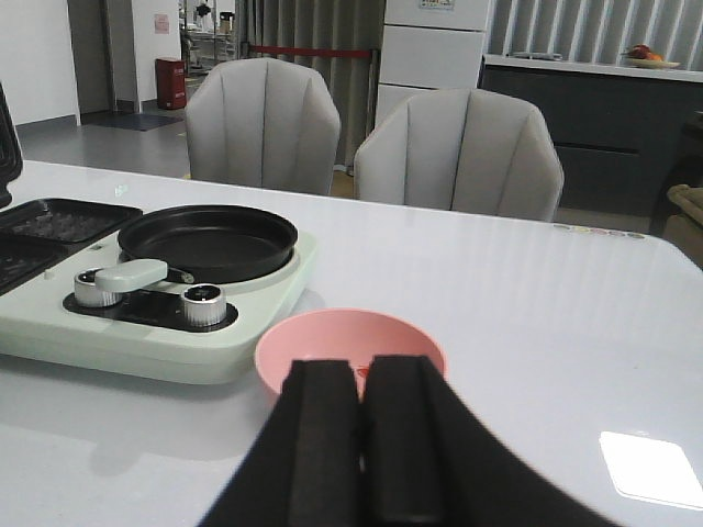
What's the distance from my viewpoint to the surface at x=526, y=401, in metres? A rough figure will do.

0.43 metres or so.

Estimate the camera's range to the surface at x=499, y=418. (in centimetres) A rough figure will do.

The camera is 41 centimetres from the surface at x=499, y=418.

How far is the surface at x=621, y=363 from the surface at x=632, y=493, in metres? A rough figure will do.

Around 0.17 metres.

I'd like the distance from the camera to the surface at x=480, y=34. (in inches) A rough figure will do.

It's roughly 116 inches from the lens.

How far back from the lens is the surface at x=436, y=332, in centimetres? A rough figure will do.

About 52 centimetres.

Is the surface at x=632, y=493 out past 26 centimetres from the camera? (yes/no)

Yes.

